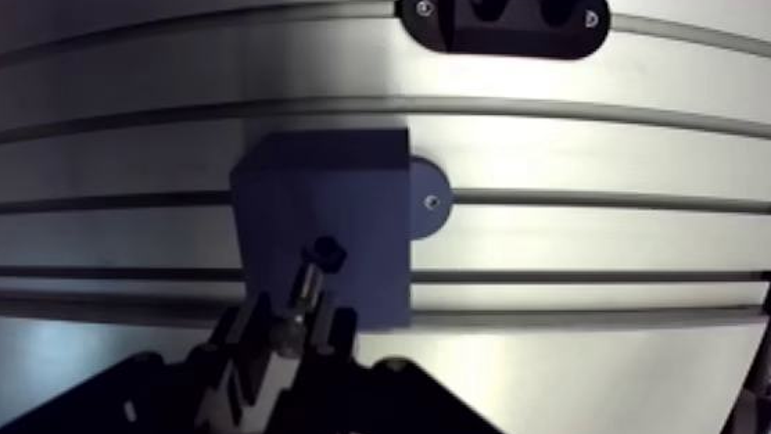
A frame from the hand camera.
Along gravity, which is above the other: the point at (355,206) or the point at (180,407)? point at (180,407)
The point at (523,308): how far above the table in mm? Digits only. 0
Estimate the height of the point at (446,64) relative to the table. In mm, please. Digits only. 0
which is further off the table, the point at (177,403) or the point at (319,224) point at (177,403)
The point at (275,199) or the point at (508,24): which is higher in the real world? point at (275,199)
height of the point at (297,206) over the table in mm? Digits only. 69
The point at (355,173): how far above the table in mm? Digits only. 68
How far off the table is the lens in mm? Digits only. 269
